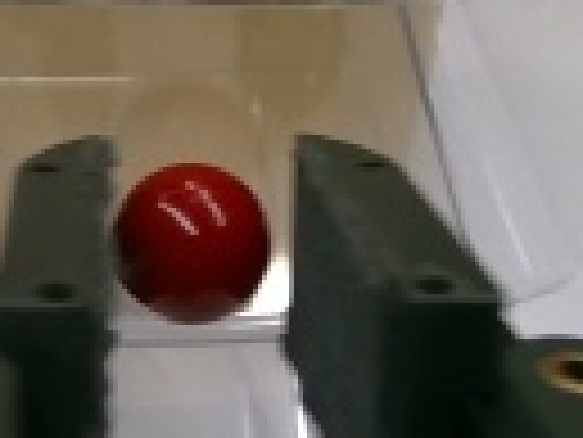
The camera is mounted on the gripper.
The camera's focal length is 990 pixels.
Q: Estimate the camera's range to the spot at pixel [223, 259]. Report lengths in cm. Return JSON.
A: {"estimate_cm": 10.6}
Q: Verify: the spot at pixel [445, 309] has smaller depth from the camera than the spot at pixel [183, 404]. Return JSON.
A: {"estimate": true}
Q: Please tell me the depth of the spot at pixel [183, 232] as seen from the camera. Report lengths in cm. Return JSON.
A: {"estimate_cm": 10.5}
